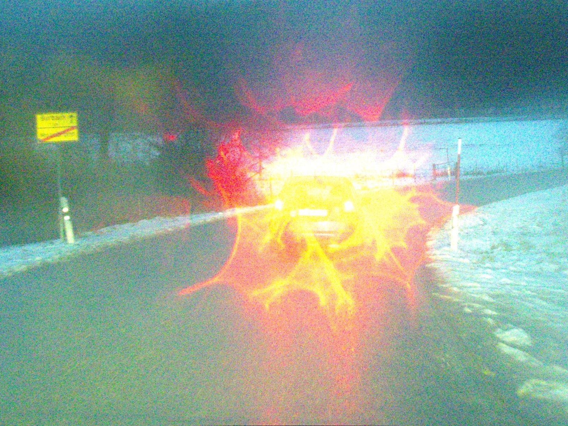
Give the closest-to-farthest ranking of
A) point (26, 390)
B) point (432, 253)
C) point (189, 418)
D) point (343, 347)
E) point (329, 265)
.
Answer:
point (189, 418)
point (26, 390)
point (343, 347)
point (329, 265)
point (432, 253)

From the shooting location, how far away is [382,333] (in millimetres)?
12256

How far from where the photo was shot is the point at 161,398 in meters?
8.78

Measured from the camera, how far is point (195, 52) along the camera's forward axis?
161ft

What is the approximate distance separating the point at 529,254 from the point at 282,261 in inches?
226

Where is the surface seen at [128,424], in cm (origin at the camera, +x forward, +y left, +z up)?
(767, 98, -132)

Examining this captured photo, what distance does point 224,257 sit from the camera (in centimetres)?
2213

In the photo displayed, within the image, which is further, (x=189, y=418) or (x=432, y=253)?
(x=432, y=253)

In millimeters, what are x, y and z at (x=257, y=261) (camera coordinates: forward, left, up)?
(21654, 464, -852)

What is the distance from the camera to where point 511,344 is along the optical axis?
472 inches

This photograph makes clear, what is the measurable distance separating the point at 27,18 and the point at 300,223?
24.0 feet

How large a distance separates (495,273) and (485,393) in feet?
33.0

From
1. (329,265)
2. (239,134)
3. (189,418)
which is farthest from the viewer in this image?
(239,134)

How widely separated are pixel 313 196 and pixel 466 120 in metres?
4.18

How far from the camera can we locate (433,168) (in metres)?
24.0

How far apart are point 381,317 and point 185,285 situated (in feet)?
13.2

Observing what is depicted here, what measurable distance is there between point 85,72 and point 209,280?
334 inches

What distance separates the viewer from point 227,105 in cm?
5154

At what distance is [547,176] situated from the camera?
23.4 m

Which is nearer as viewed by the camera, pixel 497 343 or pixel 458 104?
pixel 497 343

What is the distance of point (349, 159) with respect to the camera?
71.0 feet

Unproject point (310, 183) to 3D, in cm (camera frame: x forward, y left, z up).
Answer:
(2167, -47, 52)

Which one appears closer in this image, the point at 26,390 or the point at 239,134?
the point at 26,390
